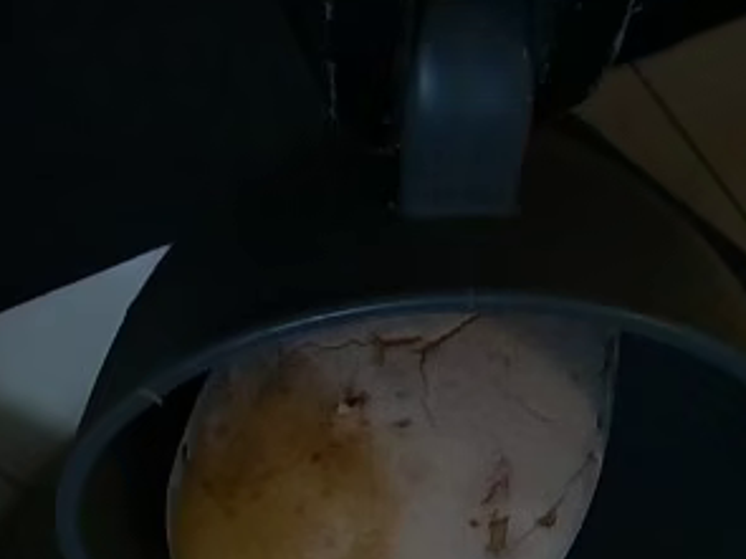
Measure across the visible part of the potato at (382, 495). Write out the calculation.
True size ≈ 5.4 cm
Edge pixels: (171, 487), (588, 504)
Size in pixels = √((588 − 171)² + (504 − 487)²) = 417 px
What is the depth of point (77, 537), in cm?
11.8
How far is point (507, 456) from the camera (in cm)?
11.5
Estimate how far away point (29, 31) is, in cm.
63.7
